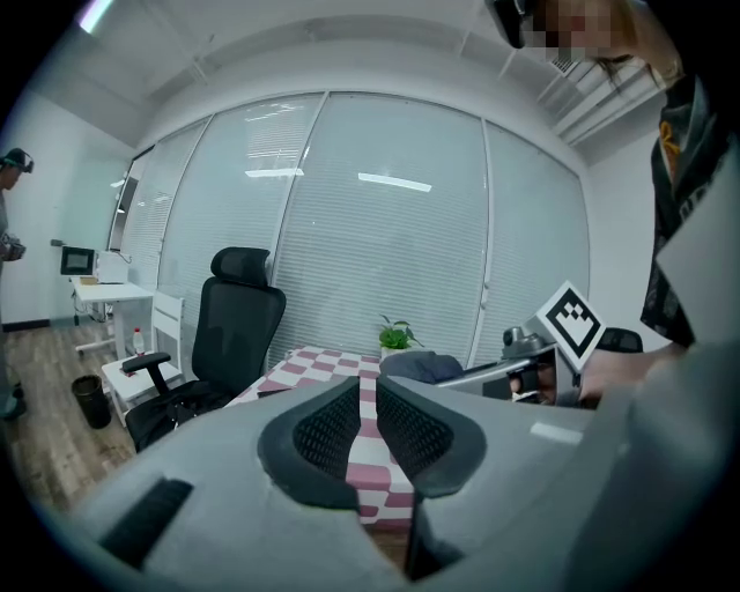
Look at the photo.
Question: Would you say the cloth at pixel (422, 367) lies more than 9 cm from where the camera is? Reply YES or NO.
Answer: YES

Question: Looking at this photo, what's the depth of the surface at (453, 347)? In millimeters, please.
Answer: 830 mm

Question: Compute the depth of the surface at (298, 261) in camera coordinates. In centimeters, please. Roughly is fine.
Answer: 85 cm

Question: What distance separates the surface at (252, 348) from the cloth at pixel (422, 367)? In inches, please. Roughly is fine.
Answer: 31 in

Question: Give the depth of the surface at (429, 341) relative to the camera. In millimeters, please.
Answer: 835 mm

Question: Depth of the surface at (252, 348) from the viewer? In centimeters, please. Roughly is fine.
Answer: 66 cm

